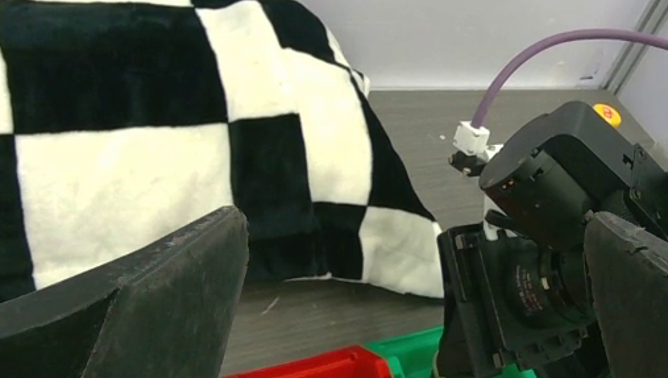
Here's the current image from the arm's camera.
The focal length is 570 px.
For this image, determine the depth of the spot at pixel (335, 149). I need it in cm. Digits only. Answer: 51.2
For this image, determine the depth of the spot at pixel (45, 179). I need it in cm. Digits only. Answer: 43.8
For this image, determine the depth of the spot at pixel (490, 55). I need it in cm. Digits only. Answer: 87.7
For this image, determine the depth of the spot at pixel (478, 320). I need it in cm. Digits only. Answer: 37.2
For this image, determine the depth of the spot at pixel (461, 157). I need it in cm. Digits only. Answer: 39.2
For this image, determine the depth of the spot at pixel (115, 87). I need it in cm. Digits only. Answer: 45.8
